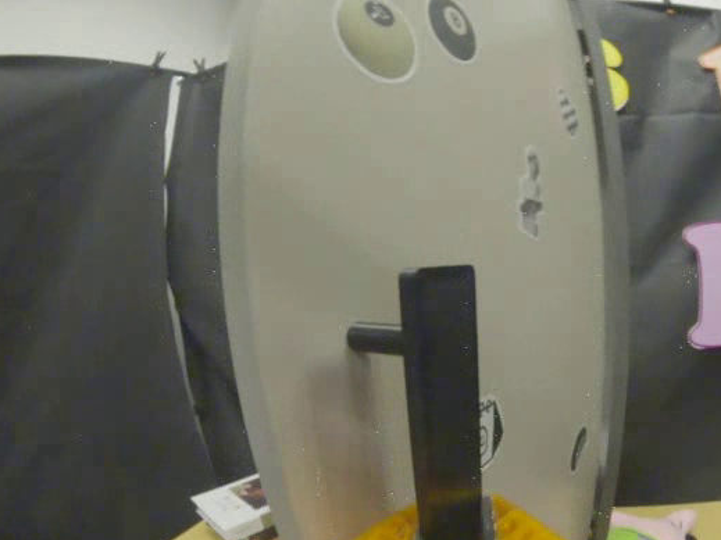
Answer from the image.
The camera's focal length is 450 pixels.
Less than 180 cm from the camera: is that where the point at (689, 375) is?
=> yes
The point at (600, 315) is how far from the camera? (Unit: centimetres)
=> 36.0 cm
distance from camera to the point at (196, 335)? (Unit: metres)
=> 1.225 m
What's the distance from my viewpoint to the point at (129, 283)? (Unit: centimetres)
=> 117.4 cm
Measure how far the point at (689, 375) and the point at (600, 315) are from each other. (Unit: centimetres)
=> 71.8 cm
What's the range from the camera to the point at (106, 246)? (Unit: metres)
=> 1.149 m
